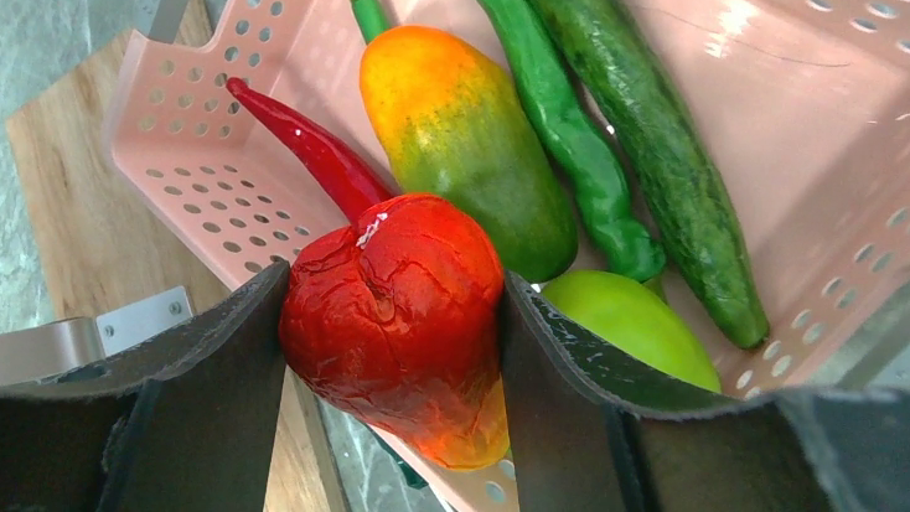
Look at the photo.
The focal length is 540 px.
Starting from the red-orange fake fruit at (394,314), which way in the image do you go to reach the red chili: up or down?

up

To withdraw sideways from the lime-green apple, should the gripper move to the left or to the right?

left

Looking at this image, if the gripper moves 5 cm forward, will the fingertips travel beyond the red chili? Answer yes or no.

no

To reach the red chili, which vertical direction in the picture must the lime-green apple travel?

up

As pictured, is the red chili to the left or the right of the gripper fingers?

left

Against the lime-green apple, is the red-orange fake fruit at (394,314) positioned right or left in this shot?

left

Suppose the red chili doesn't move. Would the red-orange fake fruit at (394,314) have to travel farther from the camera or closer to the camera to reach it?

farther

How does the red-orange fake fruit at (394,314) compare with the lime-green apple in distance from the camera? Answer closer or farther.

closer

